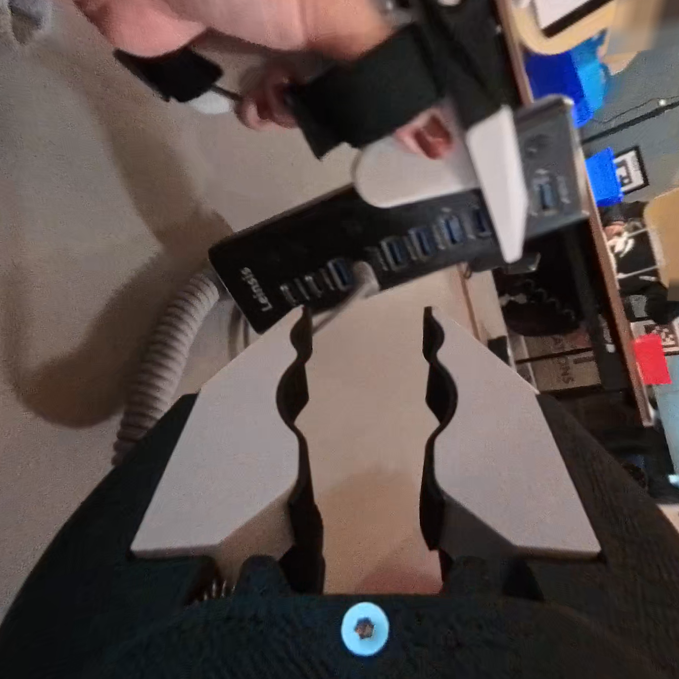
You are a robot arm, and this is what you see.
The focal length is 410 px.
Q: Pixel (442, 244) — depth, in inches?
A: 7.1 inches
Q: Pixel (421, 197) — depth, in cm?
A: 16.0 centimeters
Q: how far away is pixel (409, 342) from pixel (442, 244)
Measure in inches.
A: 8.7 inches
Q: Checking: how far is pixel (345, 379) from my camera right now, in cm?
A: 30.2 centimeters
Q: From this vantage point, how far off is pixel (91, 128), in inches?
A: 7.8 inches
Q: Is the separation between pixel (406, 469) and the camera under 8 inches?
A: no
